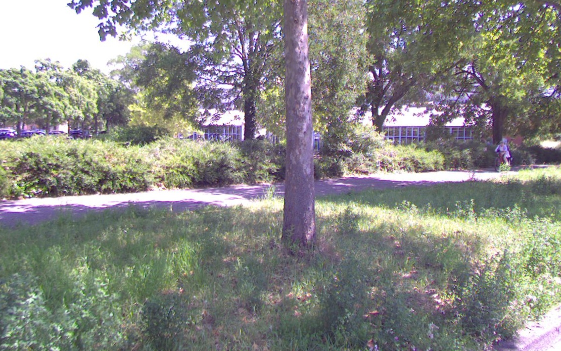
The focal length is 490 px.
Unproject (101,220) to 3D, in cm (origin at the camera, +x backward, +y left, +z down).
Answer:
(-723, 269, 65)

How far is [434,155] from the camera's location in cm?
2363

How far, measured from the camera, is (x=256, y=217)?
8.60 metres

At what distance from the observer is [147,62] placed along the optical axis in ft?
64.2

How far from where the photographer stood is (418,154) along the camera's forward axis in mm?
22865

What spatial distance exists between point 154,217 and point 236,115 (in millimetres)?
16828

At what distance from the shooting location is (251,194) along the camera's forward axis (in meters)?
12.4

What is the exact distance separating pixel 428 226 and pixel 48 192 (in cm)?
817

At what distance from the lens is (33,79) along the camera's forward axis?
5193 centimetres

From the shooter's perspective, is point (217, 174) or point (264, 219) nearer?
point (264, 219)

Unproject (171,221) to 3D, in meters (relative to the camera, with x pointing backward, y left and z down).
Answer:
(-7.91, 1.76, 0.71)

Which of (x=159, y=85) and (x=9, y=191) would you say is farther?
(x=159, y=85)

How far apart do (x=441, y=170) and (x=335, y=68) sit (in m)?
9.33

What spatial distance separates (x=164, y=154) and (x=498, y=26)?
12.2 metres

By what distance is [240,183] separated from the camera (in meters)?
15.0

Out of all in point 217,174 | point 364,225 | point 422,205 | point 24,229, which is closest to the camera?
point 24,229

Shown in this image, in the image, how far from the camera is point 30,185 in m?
10.7

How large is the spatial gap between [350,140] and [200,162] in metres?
8.37

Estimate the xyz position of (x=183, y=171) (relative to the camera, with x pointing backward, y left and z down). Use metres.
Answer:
(-13.66, 2.74, -0.10)

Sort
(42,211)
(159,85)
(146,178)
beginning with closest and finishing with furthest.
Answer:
(42,211) → (146,178) → (159,85)

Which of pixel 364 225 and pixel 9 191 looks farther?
pixel 9 191

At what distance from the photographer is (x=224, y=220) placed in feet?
26.5

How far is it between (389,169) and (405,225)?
14.1m
